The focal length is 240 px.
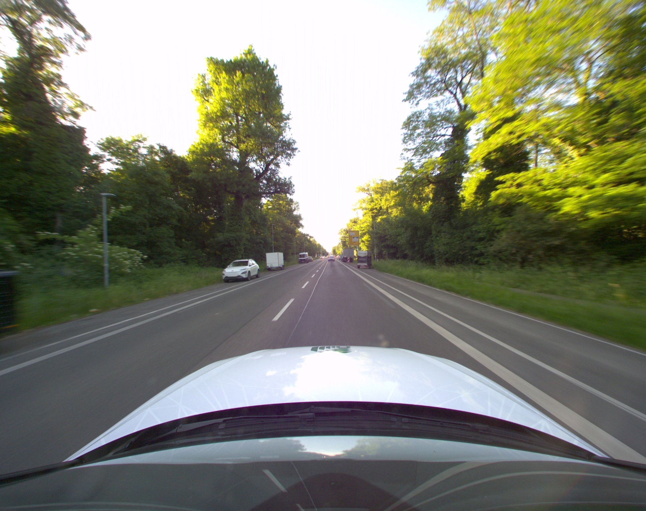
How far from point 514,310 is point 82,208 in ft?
87.6

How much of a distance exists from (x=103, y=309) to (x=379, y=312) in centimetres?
936

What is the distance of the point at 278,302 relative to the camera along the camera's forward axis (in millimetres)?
8369

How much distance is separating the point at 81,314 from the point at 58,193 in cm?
1776

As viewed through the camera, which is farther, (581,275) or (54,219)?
(54,219)

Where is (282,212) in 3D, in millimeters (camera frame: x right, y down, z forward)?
(-11629, -10577, 63220)

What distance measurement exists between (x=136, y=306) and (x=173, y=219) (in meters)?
17.4

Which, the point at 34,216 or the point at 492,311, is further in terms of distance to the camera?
the point at 34,216

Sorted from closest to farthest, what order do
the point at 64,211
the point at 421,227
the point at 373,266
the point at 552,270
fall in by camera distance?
the point at 552,270, the point at 64,211, the point at 421,227, the point at 373,266

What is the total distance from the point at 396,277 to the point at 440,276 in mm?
4368

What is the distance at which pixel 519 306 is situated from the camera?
6.74m

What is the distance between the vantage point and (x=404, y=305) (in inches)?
296

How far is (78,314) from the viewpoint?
768 cm

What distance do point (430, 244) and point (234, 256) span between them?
23627mm

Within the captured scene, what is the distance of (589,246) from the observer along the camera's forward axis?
12806 millimetres

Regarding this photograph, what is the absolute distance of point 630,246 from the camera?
1394cm

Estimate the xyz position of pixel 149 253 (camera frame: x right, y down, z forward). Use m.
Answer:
(-15.92, -0.07, 21.59)

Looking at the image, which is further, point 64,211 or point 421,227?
point 421,227

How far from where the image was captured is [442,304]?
7.63m

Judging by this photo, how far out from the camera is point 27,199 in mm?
18349

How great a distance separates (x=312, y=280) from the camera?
1533 centimetres

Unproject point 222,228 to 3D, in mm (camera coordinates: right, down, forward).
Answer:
(-14559, -3481, 33498)

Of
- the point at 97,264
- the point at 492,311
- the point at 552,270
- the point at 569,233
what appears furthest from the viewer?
the point at 97,264
